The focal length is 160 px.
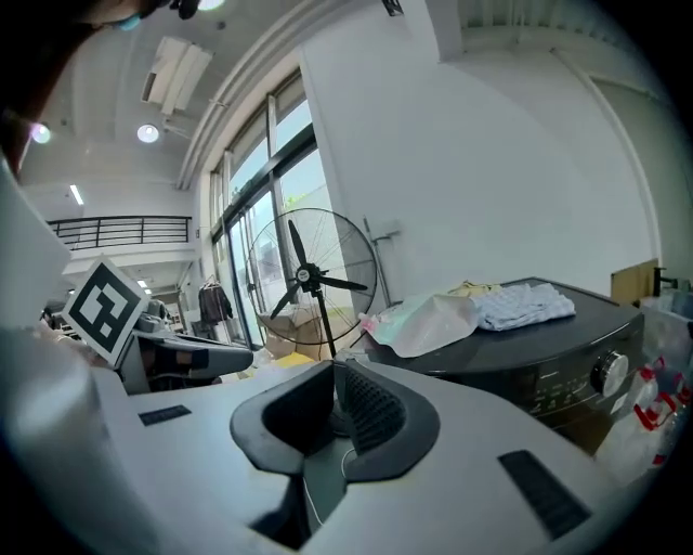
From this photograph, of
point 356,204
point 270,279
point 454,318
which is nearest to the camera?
point 454,318

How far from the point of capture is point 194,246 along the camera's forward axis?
310.6 cm

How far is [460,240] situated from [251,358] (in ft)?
3.106

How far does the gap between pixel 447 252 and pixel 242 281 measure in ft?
9.214

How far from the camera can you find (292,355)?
40.54 inches

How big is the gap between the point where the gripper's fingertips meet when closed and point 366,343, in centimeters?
26.7

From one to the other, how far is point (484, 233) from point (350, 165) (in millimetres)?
911

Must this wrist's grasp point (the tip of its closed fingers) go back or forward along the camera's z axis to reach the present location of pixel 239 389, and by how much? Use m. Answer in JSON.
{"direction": "back", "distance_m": 0.045}

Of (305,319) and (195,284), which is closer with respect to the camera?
(305,319)

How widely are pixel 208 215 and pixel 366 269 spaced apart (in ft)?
13.328

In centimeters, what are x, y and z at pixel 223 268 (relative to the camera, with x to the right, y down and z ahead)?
(-242.3, -22.8, 287.1)

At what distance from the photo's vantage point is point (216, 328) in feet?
9.348

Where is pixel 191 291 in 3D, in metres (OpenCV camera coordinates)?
(-3.787, 0.285, 3.187)

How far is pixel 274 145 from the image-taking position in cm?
171.8

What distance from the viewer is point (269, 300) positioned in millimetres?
2117

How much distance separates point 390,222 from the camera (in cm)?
90.3

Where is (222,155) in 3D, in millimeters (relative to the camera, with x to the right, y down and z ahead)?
(-2678, -2739, 2597)

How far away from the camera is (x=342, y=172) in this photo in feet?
3.313

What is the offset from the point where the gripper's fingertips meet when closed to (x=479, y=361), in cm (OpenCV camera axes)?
(19.2, 5.9, 6.5)

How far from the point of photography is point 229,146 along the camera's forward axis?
2.455m

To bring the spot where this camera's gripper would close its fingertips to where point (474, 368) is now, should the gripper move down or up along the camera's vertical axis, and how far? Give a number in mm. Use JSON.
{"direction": "down", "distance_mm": 62}

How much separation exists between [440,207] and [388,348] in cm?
80.8

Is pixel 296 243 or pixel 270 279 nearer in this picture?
pixel 296 243

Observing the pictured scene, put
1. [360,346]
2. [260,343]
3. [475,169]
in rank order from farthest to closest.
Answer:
[260,343] > [475,169] > [360,346]

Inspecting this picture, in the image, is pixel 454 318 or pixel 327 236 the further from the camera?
pixel 327 236

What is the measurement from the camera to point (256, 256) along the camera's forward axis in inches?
83.17

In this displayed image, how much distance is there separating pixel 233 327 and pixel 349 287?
3.280m
